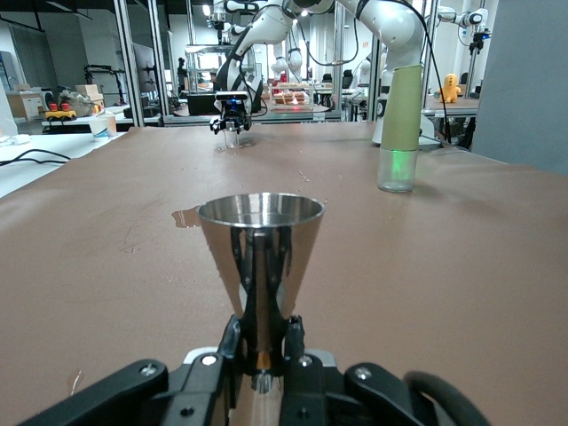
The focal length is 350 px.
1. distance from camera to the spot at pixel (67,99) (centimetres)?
219.7 centimetres
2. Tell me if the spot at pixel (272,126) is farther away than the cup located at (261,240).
Yep
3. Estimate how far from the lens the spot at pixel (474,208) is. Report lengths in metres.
0.599 metres
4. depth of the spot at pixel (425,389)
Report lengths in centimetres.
11.6 centimetres
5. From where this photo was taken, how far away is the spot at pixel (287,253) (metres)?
0.108 metres
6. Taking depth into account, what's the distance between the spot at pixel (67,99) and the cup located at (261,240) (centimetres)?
263.3 centimetres
